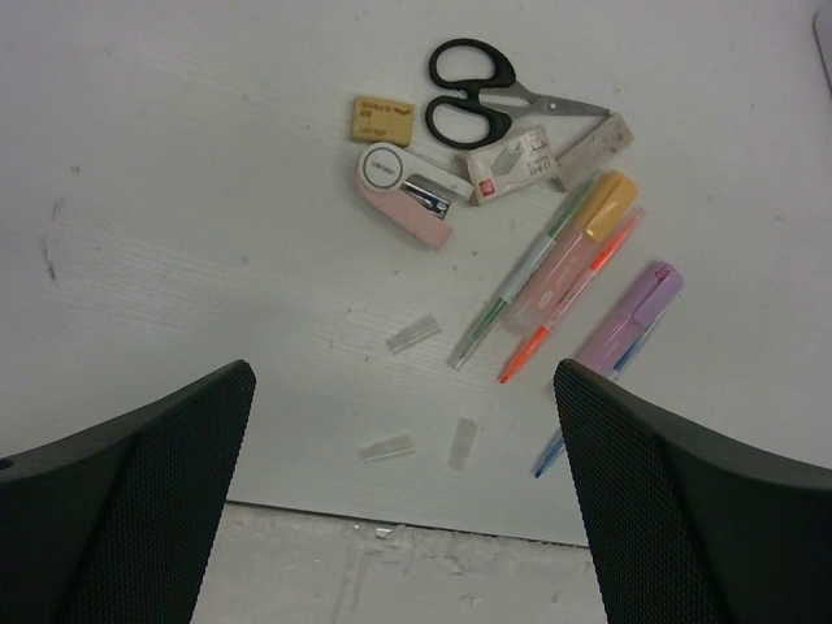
What's the lateral misalignment of the orange-capped marker at (572,254) relative to the jaws? (in inches) No need to be exact. 4 inches right
Looking at this frame, how far are the fingertips from the black-handled scissors? (in inches) No need to be exact. About 8 inches
How far is the purple marker at (631,319) from where the fingertips are? (in inches) No need to be exact. About 9 inches
Looking down the gripper's axis, how far ahead of the tips is the orange-capped marker at (572,254)? (in inches) No need to be exact. About 6 inches
